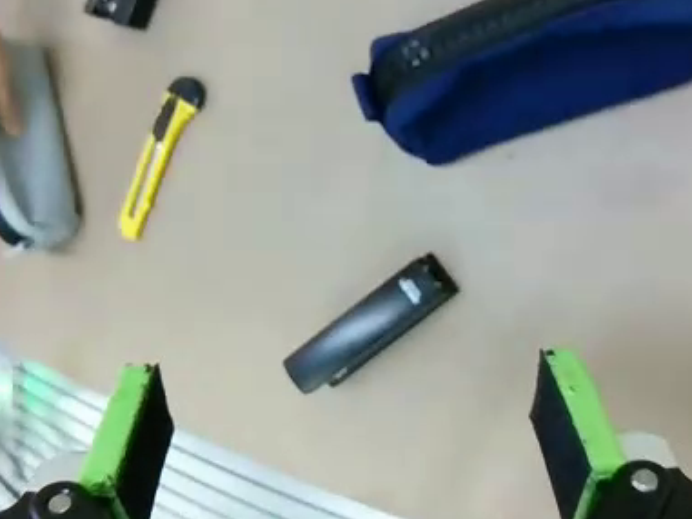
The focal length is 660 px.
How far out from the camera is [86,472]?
101mm

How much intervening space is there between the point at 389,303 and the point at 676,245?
17.9cm

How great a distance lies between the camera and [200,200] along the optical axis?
1.693 ft

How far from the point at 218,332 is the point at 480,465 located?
0.226m

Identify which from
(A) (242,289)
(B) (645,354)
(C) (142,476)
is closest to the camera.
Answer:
(C) (142,476)

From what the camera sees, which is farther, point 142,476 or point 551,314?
point 551,314

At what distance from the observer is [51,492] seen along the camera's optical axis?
9.3cm

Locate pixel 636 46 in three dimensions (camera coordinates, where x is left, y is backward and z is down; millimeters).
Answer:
(-160, -324, -113)

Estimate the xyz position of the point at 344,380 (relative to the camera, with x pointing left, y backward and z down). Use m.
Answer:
(0.001, -0.468, 0.086)

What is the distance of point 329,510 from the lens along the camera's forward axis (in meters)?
0.638

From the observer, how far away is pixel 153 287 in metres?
0.546

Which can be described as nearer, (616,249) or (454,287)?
(616,249)

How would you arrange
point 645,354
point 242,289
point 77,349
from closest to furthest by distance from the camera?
point 645,354, point 242,289, point 77,349

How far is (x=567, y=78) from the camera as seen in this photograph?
0.352m

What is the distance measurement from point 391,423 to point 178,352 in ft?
0.633

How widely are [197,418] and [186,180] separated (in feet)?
0.648

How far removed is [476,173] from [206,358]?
0.262 m

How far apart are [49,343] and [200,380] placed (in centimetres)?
19.6

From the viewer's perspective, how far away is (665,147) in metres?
0.362

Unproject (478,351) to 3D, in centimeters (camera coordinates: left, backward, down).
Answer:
(-8.6, -42.4, 6.0)

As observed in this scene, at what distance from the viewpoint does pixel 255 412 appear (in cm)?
50.7

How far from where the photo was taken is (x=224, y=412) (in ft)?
1.706

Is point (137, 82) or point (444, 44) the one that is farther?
point (137, 82)
